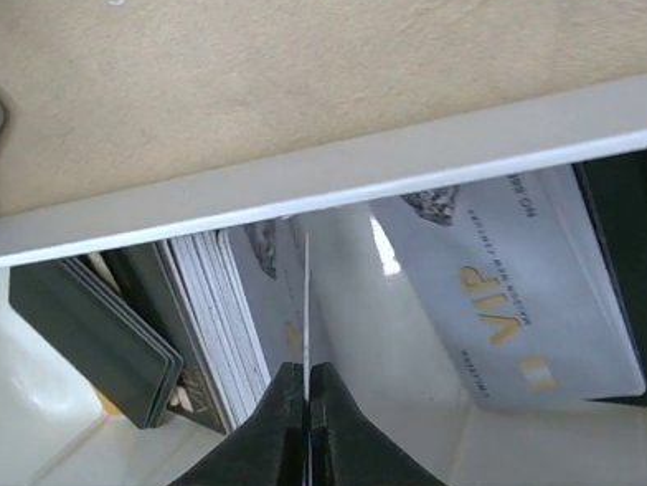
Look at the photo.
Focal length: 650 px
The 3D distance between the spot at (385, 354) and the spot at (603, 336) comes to 7.5 centimetres.
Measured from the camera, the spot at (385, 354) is 23.1 centimetres away.
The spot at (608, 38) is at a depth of 17.6 centimetres.
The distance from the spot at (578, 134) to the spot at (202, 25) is 13.4 centimetres.
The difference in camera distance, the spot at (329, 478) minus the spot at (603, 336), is -10.8 centimetres.
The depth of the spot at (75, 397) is 29.7 centimetres.
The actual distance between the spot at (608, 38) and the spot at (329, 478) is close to 14.7 centimetres.
